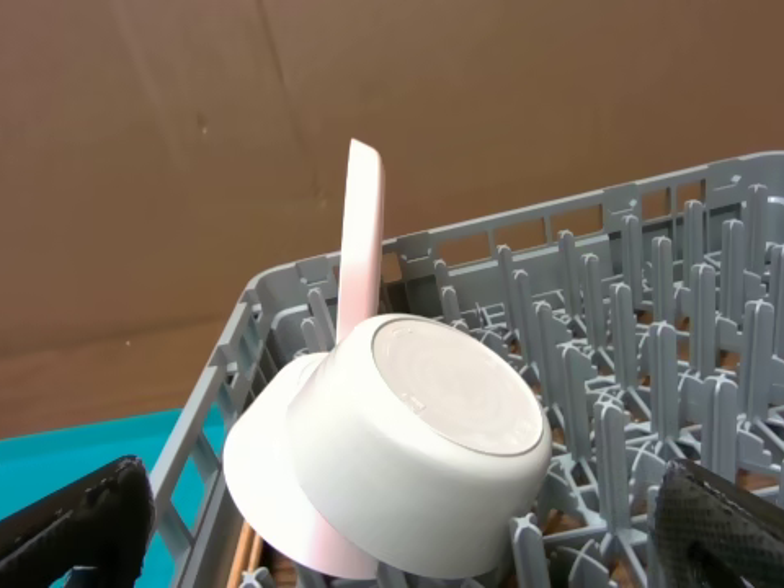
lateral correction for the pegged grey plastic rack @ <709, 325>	7.7 in to the right
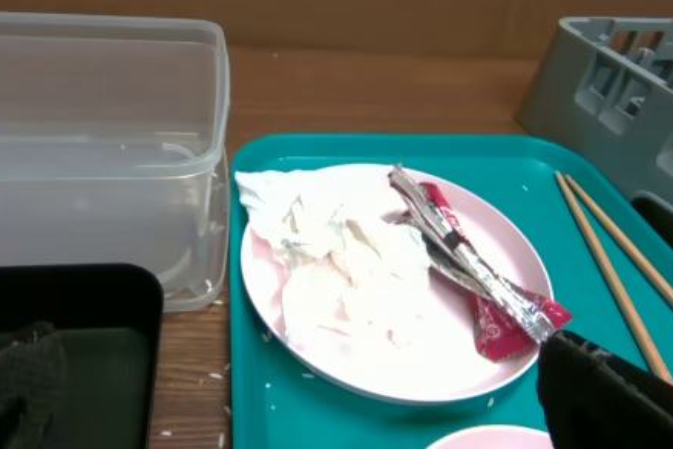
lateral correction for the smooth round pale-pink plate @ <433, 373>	2.7 in to the right
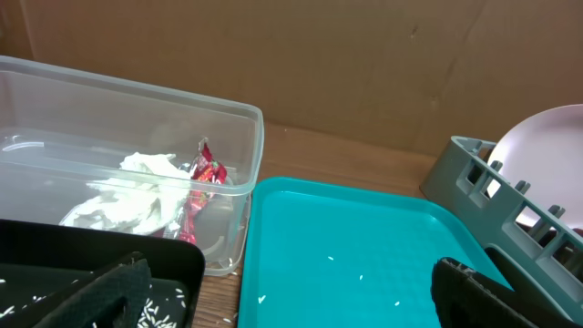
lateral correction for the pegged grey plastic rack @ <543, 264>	10.8 in to the right
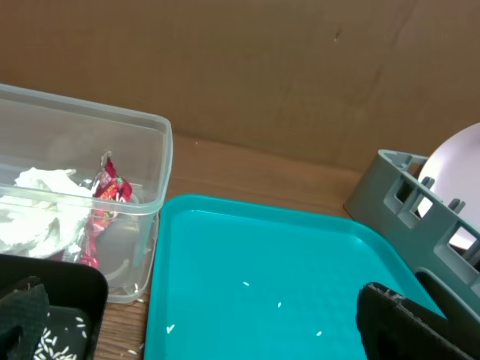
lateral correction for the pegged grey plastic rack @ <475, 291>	10.7 in to the right
